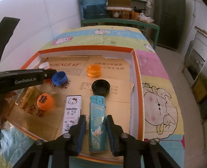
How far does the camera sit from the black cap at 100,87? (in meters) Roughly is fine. 0.16 meters
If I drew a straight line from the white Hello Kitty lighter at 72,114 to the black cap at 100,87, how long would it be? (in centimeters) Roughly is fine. 7 centimeters
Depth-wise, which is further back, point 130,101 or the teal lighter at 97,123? Point 130,101
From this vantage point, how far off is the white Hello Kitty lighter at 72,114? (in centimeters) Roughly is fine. 12 centimeters
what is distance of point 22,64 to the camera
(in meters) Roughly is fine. 0.28 meters
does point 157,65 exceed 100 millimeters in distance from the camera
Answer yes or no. Yes
